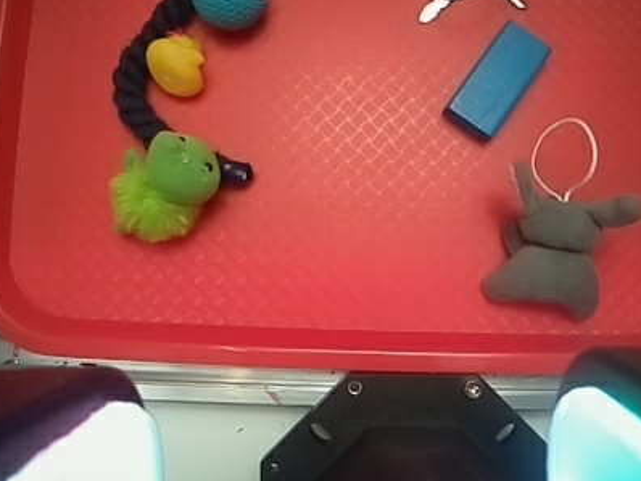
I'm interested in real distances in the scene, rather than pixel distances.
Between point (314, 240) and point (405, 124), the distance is 0.08m.
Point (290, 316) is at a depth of 0.30m.
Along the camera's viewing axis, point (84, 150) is 0.31m out.
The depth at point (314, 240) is 0.30m.
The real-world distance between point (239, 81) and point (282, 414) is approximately 0.19m.
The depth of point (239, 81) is 0.30m.
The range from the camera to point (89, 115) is 0.31m.
